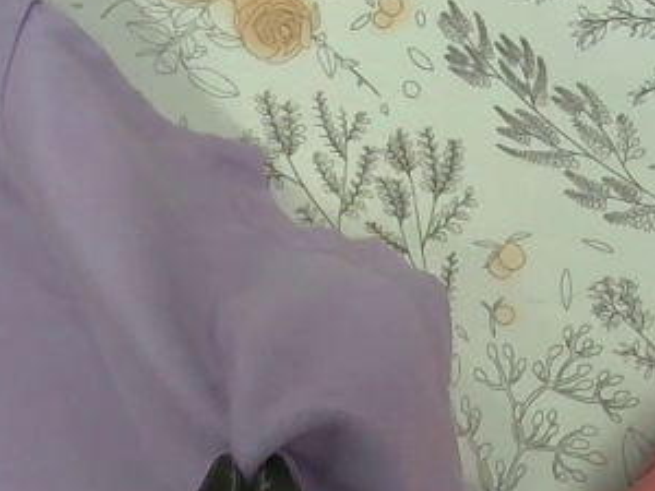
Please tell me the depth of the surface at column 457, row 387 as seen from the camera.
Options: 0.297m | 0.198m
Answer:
0.297m
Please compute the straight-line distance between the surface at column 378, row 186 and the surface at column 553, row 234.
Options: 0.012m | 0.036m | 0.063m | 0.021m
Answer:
0.063m
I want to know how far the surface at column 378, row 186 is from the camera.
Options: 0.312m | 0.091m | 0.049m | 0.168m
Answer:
0.312m
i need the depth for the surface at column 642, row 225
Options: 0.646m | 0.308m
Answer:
0.308m
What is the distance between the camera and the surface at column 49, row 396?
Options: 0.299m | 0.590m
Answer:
0.299m
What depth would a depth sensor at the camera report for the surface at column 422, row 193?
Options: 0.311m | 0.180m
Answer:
0.311m
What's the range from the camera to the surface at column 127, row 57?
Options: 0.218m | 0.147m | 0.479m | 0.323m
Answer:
0.323m
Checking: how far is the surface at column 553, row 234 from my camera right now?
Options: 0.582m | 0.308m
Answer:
0.308m
